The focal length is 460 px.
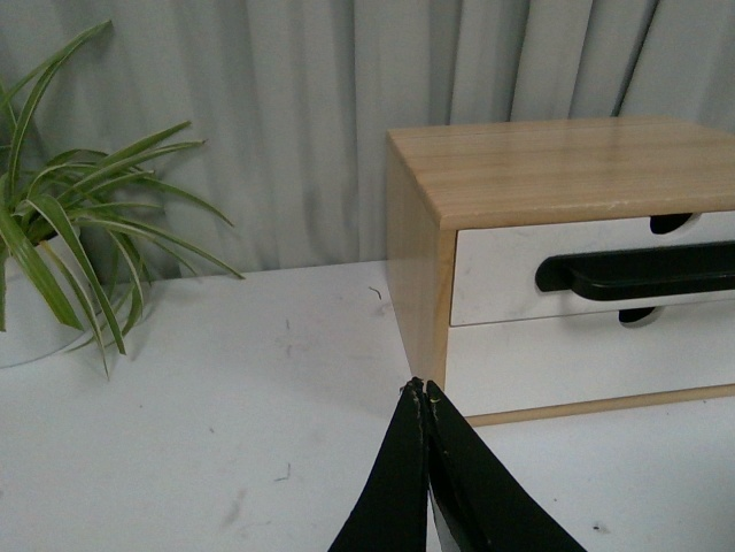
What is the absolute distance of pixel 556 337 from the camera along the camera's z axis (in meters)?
0.363

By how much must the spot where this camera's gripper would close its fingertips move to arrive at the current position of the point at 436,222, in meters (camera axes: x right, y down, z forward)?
(0.038, -0.062, 0.206)

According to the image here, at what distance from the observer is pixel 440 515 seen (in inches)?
3.22

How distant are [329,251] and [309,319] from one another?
0.421 ft

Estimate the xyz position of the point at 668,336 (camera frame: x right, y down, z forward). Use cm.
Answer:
(25.2, 4.5, 38.0)

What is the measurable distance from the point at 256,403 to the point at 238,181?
0.284 m

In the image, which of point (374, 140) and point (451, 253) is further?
point (374, 140)

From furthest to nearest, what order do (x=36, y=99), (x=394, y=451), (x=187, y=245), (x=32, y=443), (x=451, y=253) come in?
(x=187, y=245) → (x=36, y=99) → (x=32, y=443) → (x=451, y=253) → (x=394, y=451)

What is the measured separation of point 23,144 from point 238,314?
0.996 feet

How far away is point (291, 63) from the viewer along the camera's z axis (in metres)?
0.508

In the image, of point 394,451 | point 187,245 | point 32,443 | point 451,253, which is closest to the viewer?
point 394,451

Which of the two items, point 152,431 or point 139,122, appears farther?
point 139,122

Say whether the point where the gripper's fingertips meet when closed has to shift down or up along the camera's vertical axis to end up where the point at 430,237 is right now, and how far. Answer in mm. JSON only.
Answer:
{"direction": "up", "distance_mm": 54}

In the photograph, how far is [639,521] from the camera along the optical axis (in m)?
0.337

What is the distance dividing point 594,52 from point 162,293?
615mm

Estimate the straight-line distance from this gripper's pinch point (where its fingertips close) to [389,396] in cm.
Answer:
35.7

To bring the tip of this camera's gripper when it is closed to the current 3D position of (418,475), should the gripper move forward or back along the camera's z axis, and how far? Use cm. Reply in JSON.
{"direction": "back", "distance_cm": 3.1}

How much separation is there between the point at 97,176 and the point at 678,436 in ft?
2.099

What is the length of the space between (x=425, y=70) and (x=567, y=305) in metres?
0.326

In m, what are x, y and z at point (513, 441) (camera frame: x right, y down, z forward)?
(0.128, 0.138, 0.398)

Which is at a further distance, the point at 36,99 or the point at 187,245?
the point at 187,245

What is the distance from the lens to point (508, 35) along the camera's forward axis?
1.696ft

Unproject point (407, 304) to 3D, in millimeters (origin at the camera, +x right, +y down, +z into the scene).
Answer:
(40, 21, 459)

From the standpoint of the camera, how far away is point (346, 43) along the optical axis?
50.5 centimetres

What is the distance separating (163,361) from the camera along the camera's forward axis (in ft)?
1.623

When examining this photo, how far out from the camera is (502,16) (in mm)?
505

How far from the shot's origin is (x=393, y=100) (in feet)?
1.762
